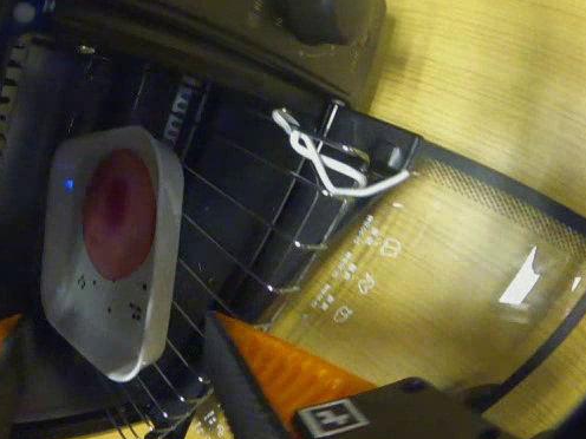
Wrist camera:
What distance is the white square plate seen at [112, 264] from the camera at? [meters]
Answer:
0.176 m
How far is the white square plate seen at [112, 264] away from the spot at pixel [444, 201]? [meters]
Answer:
0.166 m
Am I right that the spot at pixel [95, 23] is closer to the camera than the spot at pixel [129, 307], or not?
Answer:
yep
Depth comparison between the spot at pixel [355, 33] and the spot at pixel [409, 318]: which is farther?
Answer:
the spot at pixel [409, 318]
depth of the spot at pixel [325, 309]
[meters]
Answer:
0.198 m
